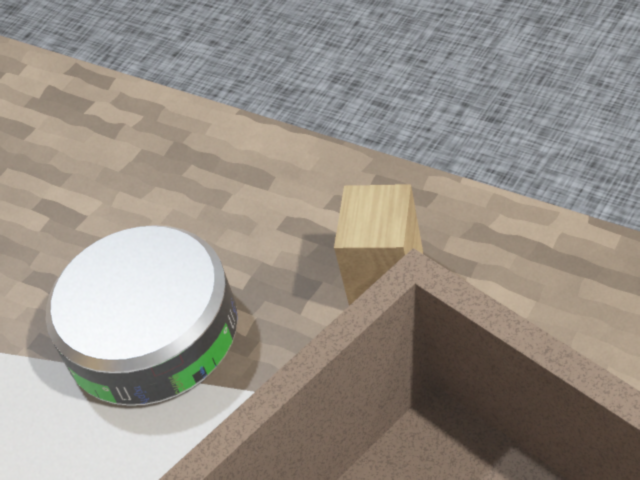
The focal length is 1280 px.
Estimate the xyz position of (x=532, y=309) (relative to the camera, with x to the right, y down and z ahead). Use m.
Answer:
(0.097, 0.032, 0.583)

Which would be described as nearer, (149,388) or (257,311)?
(149,388)

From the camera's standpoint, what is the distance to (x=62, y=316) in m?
0.583

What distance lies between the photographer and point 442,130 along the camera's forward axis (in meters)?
1.679

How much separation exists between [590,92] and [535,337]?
1.248 meters

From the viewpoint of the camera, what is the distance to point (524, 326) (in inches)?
19.11

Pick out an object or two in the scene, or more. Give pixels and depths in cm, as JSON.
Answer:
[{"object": "block", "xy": [374, 233], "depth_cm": 56.6}]

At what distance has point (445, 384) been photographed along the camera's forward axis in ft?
1.812

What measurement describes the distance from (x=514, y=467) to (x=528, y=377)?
0.193 feet

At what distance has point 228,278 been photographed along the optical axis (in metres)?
0.627

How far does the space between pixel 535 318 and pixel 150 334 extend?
0.173 m

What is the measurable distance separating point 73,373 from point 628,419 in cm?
25.9

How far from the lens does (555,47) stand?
1.745 meters

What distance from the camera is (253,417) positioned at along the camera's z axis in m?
0.480

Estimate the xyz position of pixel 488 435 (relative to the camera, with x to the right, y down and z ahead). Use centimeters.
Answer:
(7.1, 8.3, 54.1)

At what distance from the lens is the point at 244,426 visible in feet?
1.569

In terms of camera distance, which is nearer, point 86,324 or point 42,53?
point 86,324

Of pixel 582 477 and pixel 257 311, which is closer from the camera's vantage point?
pixel 582 477
